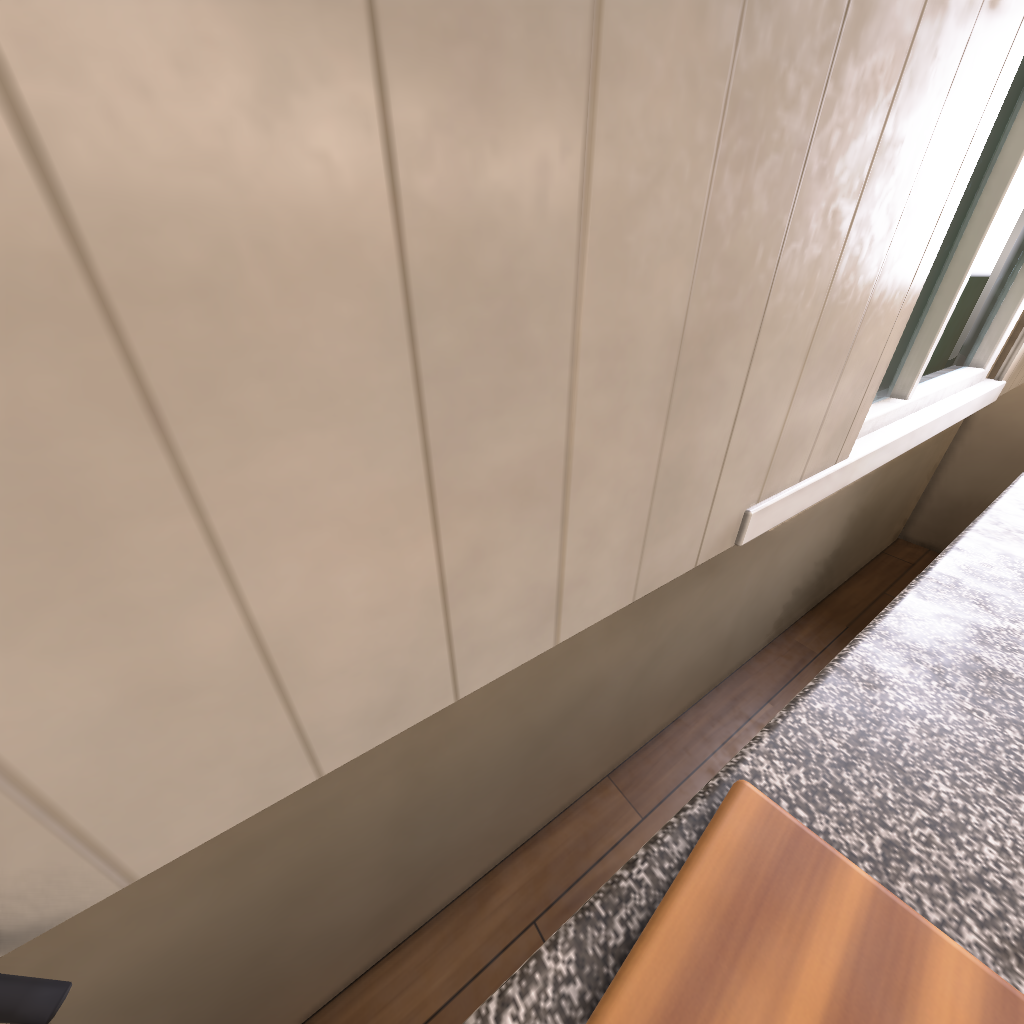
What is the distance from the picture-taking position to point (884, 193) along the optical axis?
0.426 metres

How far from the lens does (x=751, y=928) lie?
8.82 inches

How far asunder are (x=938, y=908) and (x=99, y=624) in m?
0.489

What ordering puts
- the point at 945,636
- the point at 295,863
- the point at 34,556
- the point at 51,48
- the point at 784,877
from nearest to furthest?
the point at 51,48 → the point at 34,556 → the point at 784,877 → the point at 945,636 → the point at 295,863

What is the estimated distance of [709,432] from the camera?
43.2 cm

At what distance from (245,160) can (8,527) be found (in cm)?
17.7

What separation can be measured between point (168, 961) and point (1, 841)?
0.524 meters

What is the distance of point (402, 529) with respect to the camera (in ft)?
0.893

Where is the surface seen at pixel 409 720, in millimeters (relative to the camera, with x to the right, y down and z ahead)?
(-90, 183, 358)

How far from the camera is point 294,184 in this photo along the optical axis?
0.172 meters

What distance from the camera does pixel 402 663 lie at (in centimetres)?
32.4

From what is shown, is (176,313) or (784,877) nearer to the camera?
(176,313)

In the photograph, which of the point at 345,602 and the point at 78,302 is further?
the point at 345,602

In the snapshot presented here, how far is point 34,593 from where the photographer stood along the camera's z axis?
0.181 m

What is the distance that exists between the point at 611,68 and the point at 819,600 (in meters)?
2.054

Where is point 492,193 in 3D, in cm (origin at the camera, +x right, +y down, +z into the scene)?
(-1.0, -16.9, 21.6)

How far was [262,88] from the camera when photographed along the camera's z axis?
156 millimetres

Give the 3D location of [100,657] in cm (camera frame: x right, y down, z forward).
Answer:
(-20.7, 7.3, 20.5)

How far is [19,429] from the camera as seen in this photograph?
0.518 ft

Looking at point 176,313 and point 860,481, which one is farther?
point 860,481

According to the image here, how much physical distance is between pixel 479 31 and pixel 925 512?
2788 millimetres

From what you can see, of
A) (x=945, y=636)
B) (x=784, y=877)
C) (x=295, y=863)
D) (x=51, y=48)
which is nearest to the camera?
(x=51, y=48)

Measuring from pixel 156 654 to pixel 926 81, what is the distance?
0.774 m
